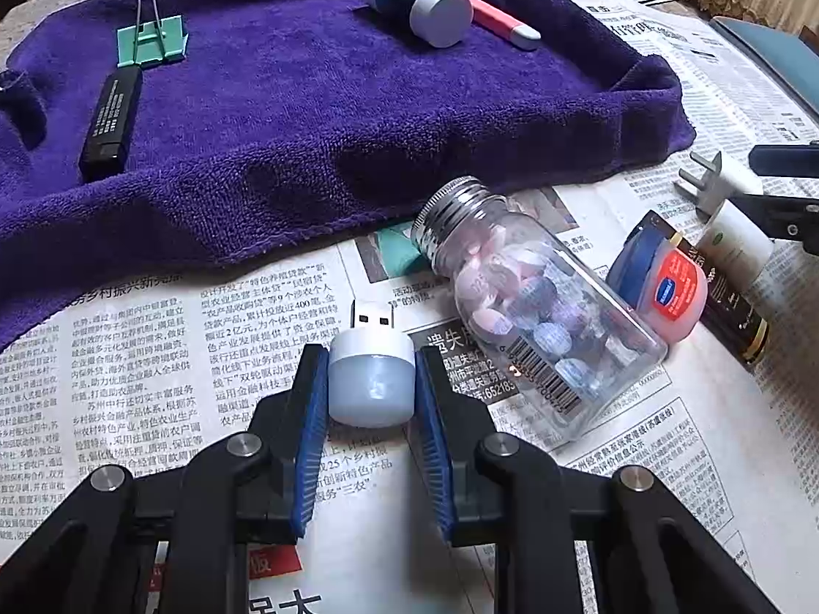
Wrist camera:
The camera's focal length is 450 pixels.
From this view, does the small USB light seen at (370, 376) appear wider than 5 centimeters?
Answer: no
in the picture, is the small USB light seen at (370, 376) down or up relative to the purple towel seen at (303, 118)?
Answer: down
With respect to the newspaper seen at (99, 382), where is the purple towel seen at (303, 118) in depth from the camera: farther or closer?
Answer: farther
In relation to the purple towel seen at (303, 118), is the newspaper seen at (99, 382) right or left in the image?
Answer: left
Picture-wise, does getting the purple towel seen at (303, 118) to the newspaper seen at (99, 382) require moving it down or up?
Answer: down
